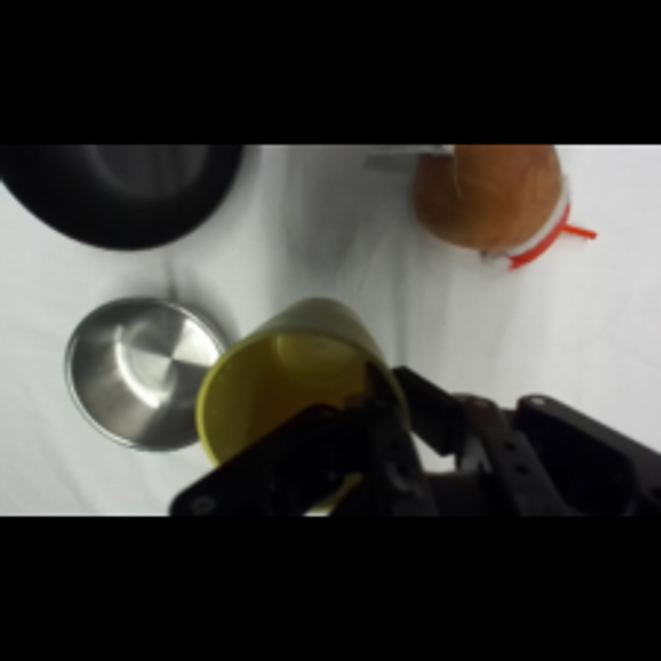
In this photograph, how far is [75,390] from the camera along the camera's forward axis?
11.65 inches

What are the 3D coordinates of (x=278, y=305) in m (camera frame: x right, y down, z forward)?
(-0.049, -0.027, 0.329)

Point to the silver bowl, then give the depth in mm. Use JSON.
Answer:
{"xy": [137, 370], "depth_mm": 339}

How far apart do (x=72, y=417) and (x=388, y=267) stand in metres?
0.341

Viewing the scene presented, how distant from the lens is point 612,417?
1.200 ft

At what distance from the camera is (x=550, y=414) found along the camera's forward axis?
11.2 centimetres

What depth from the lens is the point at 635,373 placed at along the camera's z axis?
0.354 m

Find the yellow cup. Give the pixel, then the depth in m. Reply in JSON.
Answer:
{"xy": [287, 388], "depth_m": 0.208}

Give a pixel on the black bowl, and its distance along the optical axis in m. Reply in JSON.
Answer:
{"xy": [125, 193], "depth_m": 0.295}

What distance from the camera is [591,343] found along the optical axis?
1.131ft

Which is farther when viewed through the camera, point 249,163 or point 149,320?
point 149,320

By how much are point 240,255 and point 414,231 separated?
0.155 meters

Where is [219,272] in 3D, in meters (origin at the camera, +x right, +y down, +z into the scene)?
(-0.101, -0.056, 0.321)

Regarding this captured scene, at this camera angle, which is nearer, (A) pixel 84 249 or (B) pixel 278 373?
(B) pixel 278 373

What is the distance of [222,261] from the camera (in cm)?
31.8

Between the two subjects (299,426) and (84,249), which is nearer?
(299,426)

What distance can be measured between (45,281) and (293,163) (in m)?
0.244

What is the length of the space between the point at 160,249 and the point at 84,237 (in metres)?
0.069

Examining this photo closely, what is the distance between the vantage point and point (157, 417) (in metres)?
0.337

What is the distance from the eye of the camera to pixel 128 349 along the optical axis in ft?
1.091
